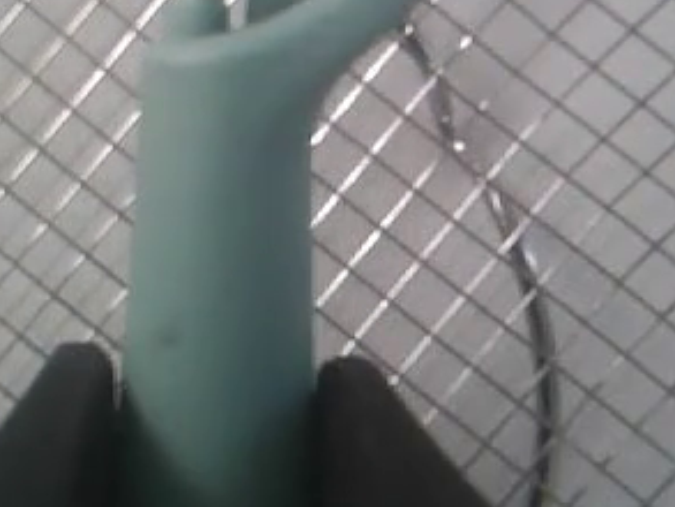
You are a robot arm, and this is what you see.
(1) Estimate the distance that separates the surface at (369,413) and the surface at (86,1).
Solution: 7.2 in.
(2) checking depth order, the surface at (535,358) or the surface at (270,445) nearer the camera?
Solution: The surface at (270,445).
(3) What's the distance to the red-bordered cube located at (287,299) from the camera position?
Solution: No red-bordered cube in view, so I can't say.
